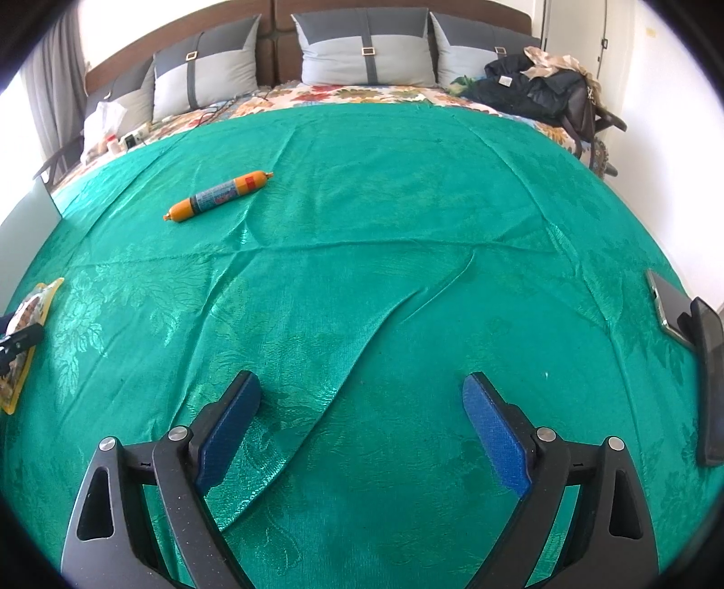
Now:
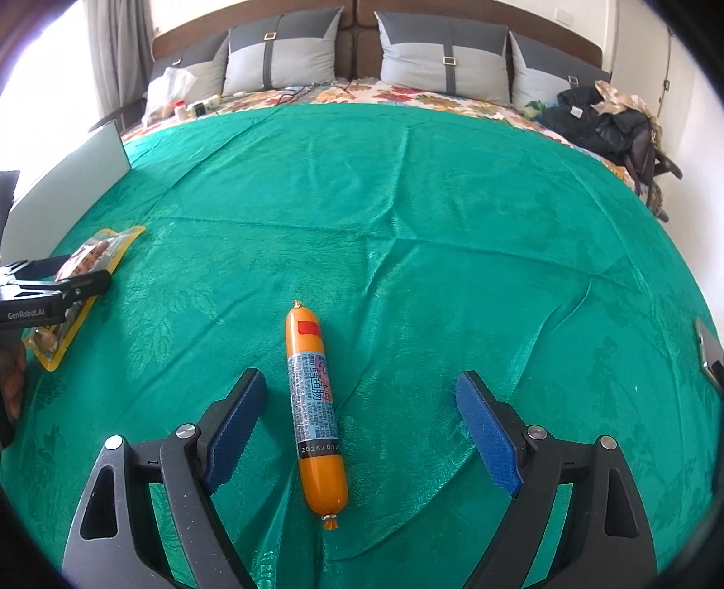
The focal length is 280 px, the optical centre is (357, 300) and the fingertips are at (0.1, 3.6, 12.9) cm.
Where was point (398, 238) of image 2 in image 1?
[240, 252]
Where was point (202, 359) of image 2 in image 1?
[94, 388]
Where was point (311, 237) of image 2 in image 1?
[172, 265]
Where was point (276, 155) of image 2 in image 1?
[167, 186]
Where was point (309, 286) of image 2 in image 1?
[162, 313]
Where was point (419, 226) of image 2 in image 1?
[266, 233]
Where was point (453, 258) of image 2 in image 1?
[290, 261]
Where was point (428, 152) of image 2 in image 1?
[305, 151]
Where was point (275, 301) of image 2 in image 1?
[139, 331]
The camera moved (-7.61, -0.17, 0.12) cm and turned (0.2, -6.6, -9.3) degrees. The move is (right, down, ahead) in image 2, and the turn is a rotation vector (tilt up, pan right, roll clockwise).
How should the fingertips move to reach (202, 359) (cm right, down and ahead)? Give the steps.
In image 1: (94, 388)
Lens distortion: too large to triangulate
Estimated depth ≈ 12.4 cm
Right of the camera ≈ -7.8 cm
Down from the camera ≈ 3.0 cm
Offset = (right, down, depth) − fingertips = (-7.8, 3.0, 12.4) − (0.1, 3.6, 12.9) = (-7.9, -0.6, -0.5) cm
Would the fingertips close on that exact spot? no
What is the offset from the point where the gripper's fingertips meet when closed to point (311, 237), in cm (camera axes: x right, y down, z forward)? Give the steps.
In image 1: (172, 265)
Lens distortion: too large to triangulate
Estimated depth ≈ 17.9 cm
Right of the camera = (x − centre x) × depth / focal length = (311 − 357) × 17.9 / 280 = -2.9 cm
Down from the camera = (y − centre y) × depth / focal length = (237 − 300) × 17.9 / 280 = -4.0 cm
Offset = (right, down, depth) − fingertips = (-2.9, -4.0, 17.9) − (0.1, 3.6, 12.9) = (-3.0, -7.6, 5.0) cm
Would the fingertips close on that exact spot? no
